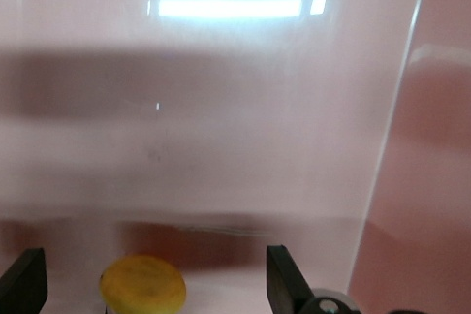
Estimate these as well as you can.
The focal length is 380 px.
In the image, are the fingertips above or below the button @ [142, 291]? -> above
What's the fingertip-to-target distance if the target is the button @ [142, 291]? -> 0.016 m
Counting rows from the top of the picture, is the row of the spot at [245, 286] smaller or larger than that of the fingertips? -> larger
